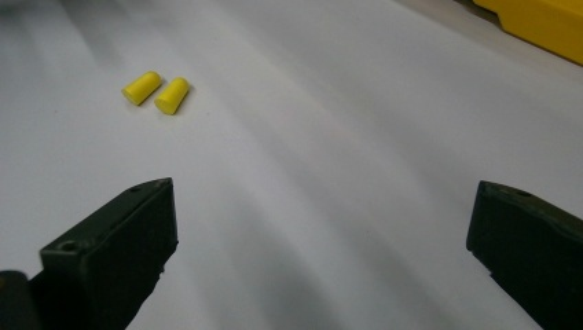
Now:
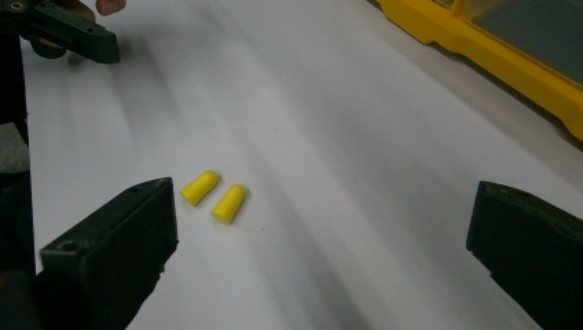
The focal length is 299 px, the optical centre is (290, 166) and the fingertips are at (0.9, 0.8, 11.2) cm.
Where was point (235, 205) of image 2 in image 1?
[179, 94]
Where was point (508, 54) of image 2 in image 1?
out of view
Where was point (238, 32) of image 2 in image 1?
out of view
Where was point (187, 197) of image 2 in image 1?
[131, 93]
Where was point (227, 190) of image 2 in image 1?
[170, 82]
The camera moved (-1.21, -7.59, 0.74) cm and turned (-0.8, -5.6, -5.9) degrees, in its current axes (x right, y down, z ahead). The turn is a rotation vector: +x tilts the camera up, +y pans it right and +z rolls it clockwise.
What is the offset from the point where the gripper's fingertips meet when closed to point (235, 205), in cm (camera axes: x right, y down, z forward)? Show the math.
In image 1: (179, 94)
Lens distortion: small
Corrected for the turn = (179, 94) rotated by (0.8, 5.6, 5.9) degrees = (219, 82)
Disparity in y = 82 - 205 = -123 px
Pixels from centre = 82 - 166 = -84 px
Depth = (focal length * move down - pixels from centre * move ahead) / disparity = (299 * (-7.59) - (-84) * 0.74) / (-123) = (-2269.41 - (-62.16)) / (-123) = -2207.25 / (-123) = 17.9 cm
Right of the camera = (x - centre x) * depth / focal length = (235 - 290) * 17.9 / 299 = -3.3 cm
Down from the camera = (y - centre y) * depth / focal length = (205 - 166) * 17.9 / 299 = 2.3 cm
From the fingertips = (right, down, depth) - fingertips = (-3.3, 2.3, 17.9) - (0.9, 0.8, 11.2) = (-4.2, 1.5, 6.7) cm
Between the fingers? no
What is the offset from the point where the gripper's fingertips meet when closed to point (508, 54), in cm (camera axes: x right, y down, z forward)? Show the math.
In image 1: out of view, so can't triangulate
Depth: about 18.7 cm
Right of the camera: about 13.8 cm
Down from the camera: about -7.1 cm
From the fingertips = (right, down, depth) - fingertips = (13.8, -7.1, 18.7) - (0.9, 0.8, 11.2) = (12.9, -7.9, 7.5) cm
Between the fingers? no
